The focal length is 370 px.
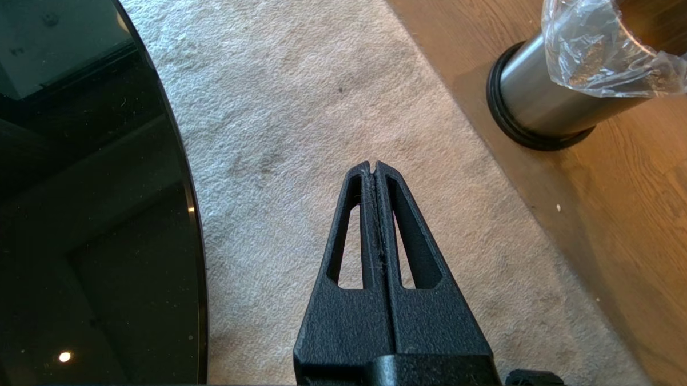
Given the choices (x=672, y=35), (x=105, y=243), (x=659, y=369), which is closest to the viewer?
(x=105, y=243)

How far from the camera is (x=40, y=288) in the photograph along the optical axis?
0.233 m

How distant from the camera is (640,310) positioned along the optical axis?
2.241 feet

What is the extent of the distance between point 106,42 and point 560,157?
2.468ft

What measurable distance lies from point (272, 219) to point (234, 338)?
21.5 centimetres

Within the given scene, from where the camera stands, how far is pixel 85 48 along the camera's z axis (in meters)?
0.261

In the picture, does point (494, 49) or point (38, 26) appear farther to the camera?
point (494, 49)

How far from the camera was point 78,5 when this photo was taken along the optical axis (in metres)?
0.266

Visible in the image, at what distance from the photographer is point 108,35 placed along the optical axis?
10.34 inches

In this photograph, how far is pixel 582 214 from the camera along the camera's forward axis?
709 millimetres

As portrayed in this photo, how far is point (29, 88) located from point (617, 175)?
0.885 m

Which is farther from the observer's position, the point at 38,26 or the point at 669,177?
the point at 669,177

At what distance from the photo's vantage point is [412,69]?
2.432ft

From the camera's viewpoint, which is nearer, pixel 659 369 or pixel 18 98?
pixel 18 98

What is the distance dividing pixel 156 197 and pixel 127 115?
0.062 metres

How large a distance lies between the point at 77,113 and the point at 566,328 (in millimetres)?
774

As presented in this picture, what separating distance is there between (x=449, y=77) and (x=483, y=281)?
1.309 feet

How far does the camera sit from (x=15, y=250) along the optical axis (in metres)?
0.236

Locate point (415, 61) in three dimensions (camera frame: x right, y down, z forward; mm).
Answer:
(144, -261, 745)

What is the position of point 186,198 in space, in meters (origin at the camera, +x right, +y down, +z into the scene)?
(-0.103, 0.004, 0.245)

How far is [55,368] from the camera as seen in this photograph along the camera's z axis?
0.744 feet

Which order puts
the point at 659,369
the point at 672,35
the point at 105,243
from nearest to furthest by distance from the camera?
1. the point at 105,243
2. the point at 672,35
3. the point at 659,369

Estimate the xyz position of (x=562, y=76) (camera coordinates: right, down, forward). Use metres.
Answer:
(0.285, -0.151, 0.486)
